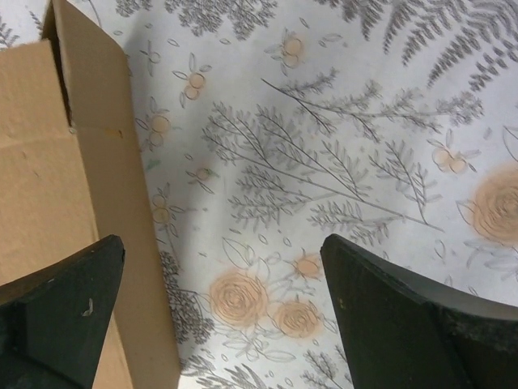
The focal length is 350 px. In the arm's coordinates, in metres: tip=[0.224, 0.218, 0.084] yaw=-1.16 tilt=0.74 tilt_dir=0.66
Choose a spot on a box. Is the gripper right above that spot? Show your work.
Box: at (45, 190)
Going straight down, the gripper lands at: (251, 206)
Offset right in the picture ≈ -0.073 m
Offset up in the picture ≈ 0.022 m
Picture right, in the arm's axes = (cos(yaw), sin(yaw)) = (cos(-1.16), sin(-1.16)) = (0.399, -0.917)
Picture up, in the arm's axes = (-sin(yaw), cos(yaw)) = (0.917, 0.399)
Move = offset right * picture right + offset up * picture up = -0.073 * (0.399, -0.917) + 0.022 * (0.917, 0.399) = (-0.009, 0.076) m
New position = tip + move = (0.224, 0.218) + (-0.009, 0.076) = (0.215, 0.294) m
Length of the move = sqrt((-0.009)^2 + 0.076^2) = 0.077 m
Lined up (within 0.02 m)? 0.077 >= 0.02, so no
